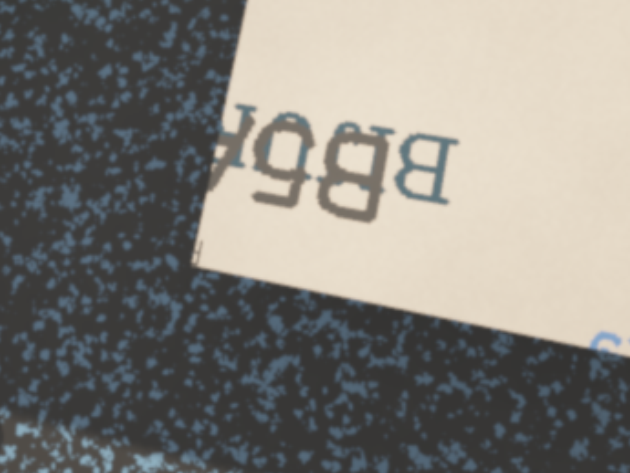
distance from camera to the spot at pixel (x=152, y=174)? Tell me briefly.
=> The camera is 0.111 metres from the spot at pixel (x=152, y=174).
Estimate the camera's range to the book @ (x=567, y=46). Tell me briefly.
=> Maybe 0.073 metres.
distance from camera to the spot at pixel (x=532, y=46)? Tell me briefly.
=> 0.073 metres.
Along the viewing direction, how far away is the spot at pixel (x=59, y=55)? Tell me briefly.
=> 0.114 metres.
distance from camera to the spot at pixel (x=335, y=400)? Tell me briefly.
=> It's roughly 0.107 metres from the lens.
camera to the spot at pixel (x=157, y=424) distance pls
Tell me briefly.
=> Roughly 0.109 metres.
